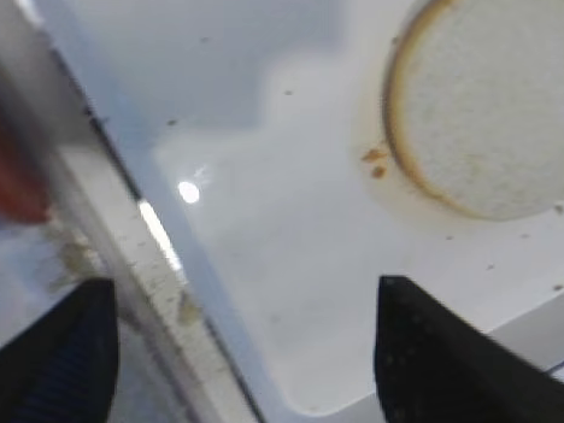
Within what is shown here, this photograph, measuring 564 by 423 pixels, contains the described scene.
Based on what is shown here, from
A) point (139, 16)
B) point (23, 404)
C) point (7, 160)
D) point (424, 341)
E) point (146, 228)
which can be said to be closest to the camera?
point (23, 404)

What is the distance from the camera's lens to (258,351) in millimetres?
234

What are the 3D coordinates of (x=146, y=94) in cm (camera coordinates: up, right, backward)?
(3.8, -4.4, -19.0)

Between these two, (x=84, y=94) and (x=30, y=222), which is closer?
(x=30, y=222)

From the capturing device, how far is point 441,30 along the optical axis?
210 mm

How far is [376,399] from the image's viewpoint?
253mm

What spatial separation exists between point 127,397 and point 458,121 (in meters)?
0.16

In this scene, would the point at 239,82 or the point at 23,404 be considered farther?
the point at 239,82

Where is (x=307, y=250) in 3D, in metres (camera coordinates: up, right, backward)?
(-0.015, 0.010, -0.225)

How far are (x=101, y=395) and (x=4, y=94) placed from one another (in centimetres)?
11.3

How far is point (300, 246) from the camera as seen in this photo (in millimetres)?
224

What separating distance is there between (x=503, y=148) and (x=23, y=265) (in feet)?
0.60

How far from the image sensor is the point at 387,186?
22.6 centimetres

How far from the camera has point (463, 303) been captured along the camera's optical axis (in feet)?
0.83

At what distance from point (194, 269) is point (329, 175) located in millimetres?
60

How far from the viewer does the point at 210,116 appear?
19.8cm

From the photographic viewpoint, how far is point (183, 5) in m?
0.18

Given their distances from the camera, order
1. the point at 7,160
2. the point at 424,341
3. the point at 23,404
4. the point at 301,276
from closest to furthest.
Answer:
1. the point at 23,404
2. the point at 424,341
3. the point at 7,160
4. the point at 301,276

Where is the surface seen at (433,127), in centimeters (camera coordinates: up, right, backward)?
(3.1, 5.5, -22.0)

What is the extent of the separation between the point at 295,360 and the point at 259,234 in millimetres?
57

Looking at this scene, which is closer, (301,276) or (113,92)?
(113,92)

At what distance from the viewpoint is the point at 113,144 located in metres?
0.19
